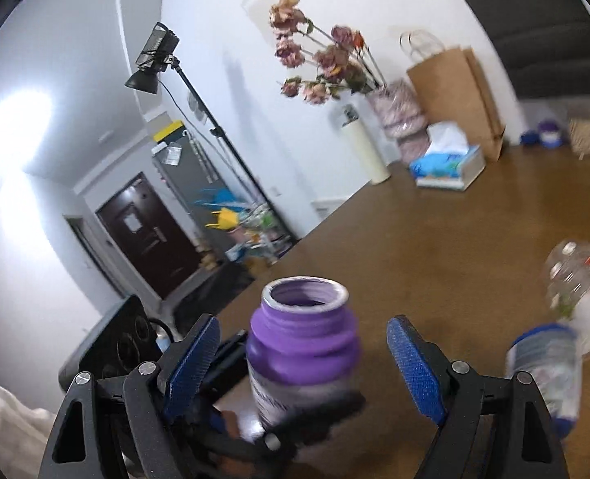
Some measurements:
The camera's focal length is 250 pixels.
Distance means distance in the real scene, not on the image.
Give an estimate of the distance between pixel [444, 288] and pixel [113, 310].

around 316 mm

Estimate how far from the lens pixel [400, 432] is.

around 148 mm

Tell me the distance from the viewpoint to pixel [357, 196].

around 674 mm

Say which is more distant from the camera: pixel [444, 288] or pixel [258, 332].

pixel [444, 288]

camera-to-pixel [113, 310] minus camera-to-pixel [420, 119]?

around -413 mm

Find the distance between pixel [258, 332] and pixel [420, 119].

around 646 mm

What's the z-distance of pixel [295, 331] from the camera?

around 103 mm

